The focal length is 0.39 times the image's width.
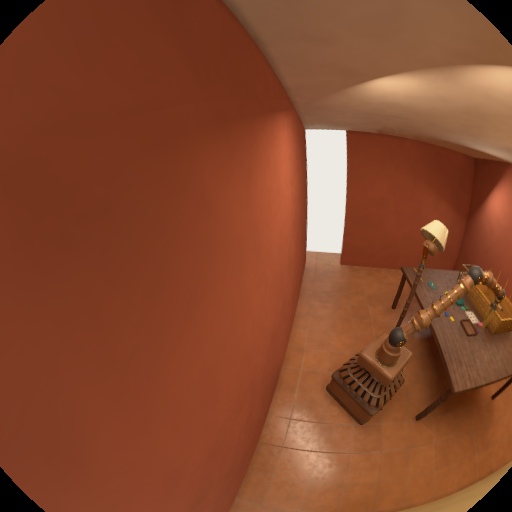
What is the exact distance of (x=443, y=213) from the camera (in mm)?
2598

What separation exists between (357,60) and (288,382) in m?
2.606

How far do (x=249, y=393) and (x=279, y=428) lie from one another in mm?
1045

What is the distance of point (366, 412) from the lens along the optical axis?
1.082 metres

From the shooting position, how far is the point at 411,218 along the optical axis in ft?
9.566

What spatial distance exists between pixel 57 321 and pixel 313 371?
224.6 centimetres

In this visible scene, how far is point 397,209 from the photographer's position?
295.6 centimetres

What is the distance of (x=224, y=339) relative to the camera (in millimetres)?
521

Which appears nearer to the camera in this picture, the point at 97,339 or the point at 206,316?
the point at 97,339

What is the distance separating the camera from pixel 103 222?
0.590ft

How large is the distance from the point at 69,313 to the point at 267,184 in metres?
0.815

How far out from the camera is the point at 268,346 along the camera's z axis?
111.5cm

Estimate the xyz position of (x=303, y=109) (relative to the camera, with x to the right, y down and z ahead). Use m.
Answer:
(0.502, -1.548, 1.675)

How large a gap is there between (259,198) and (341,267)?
345.9 cm

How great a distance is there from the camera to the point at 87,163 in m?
0.144

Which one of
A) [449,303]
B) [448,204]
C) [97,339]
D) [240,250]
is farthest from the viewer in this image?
[448,204]

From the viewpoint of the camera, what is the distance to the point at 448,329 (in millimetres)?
1177

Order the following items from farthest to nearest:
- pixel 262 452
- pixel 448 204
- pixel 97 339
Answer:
pixel 448 204, pixel 262 452, pixel 97 339

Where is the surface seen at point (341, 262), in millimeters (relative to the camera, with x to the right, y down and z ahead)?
(1727, 131, 3783)

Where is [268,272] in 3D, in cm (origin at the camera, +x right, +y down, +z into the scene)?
(6.0, 7.9, 95.1)

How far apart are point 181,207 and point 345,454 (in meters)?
2.073

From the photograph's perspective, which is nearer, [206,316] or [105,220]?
[105,220]

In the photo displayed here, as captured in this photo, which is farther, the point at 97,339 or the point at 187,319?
the point at 187,319
